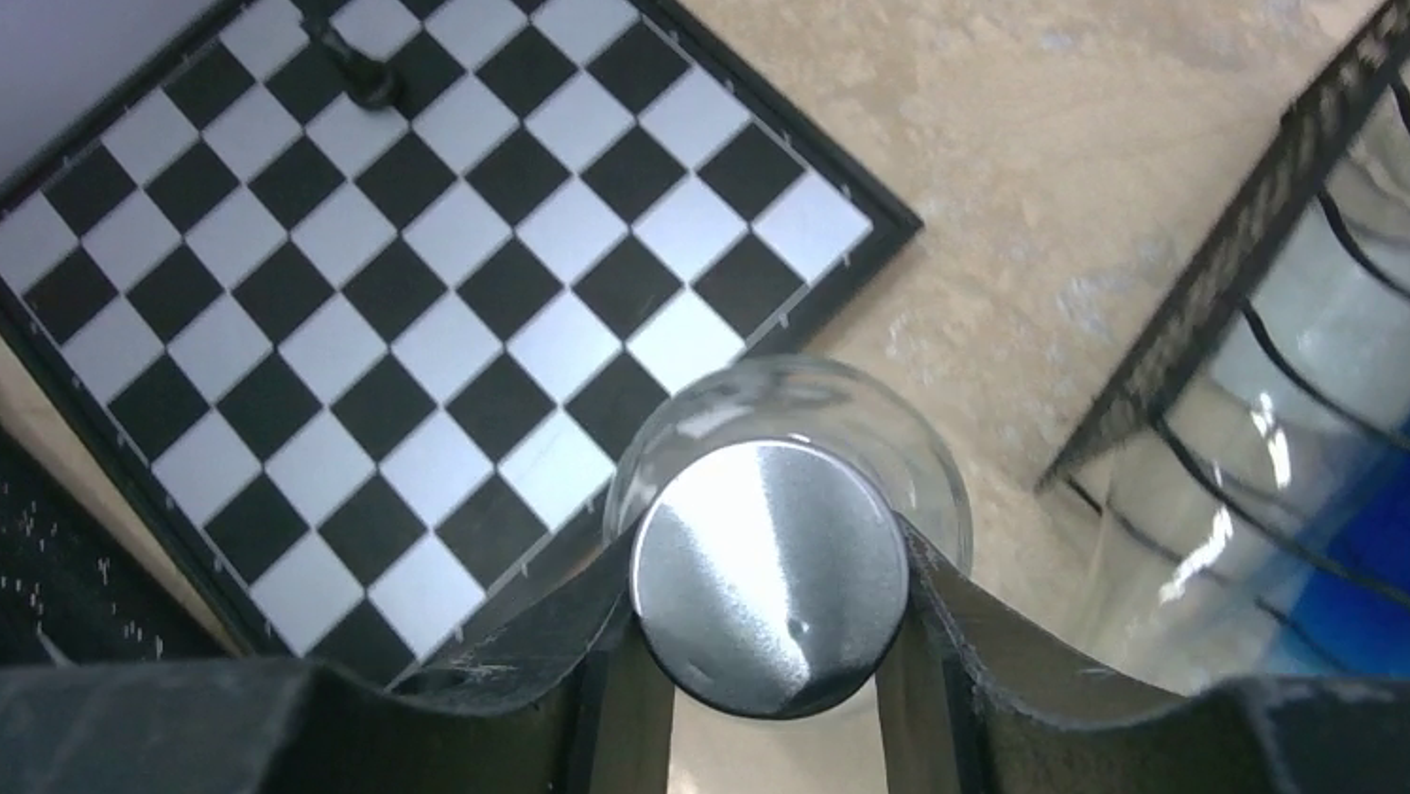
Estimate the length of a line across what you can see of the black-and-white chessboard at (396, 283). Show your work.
True size ≈ 31.2 cm
Opposite edges: (143, 512), (689, 19)
Size in the image = sqrt((689 - 143)^2 + (512 - 19)^2) = 736 px
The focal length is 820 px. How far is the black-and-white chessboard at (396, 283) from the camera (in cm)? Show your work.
Distance = focal length * true size / size in the image = 820 * 31.2 / 736 = 34.8 cm
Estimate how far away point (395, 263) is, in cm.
34.7
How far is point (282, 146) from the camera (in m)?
0.363
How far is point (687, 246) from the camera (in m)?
0.340
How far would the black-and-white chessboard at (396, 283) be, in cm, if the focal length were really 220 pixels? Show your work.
Distance = focal length * true size / size in the image = 220 * 31.2 / 736 = 9.3 cm
